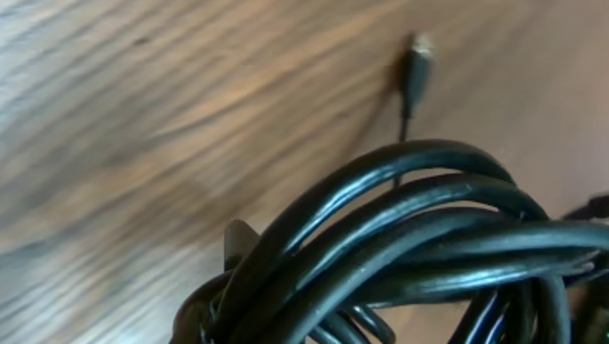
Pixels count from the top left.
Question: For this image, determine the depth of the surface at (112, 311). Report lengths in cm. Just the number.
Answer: 18.3

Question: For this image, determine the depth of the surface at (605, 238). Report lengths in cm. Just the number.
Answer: 11.0

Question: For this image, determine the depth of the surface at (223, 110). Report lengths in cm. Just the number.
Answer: 20.5

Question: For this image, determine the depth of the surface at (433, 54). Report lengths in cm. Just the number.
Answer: 30.2

